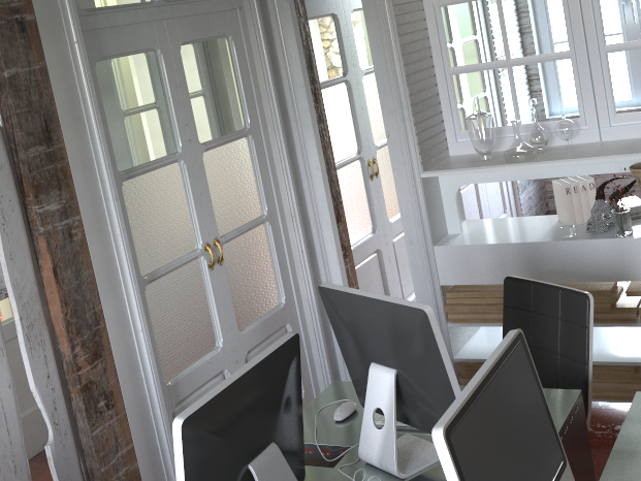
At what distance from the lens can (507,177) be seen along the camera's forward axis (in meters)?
4.13

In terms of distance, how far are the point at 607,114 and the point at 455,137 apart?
732 mm

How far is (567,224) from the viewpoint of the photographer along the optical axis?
4098mm

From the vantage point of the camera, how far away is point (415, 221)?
13.7 feet

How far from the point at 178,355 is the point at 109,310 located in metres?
0.49

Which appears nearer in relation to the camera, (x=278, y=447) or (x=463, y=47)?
(x=278, y=447)

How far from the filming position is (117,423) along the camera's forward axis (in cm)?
335

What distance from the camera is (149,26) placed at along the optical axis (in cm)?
361

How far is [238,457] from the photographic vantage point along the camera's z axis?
2.12 m

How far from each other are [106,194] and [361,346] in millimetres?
1223

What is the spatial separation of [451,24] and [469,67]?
22 cm

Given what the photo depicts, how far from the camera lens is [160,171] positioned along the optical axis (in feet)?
12.0

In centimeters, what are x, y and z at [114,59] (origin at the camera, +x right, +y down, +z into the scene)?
(-79, -69, 346)

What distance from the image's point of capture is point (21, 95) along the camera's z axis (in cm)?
300

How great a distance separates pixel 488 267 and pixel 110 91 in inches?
71.5

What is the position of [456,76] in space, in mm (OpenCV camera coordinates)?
(648, -775, 4273)

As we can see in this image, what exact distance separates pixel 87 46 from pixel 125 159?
1.48 ft

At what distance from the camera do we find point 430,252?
422 centimetres

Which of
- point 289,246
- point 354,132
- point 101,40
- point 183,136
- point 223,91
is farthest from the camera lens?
point 354,132

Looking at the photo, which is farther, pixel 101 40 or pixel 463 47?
pixel 463 47

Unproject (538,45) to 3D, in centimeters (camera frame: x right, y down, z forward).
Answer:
(99, -88, 404)

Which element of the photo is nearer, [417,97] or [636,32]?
[636,32]

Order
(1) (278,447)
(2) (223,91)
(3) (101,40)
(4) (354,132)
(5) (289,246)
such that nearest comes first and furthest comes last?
(1) (278,447), (3) (101,40), (2) (223,91), (5) (289,246), (4) (354,132)
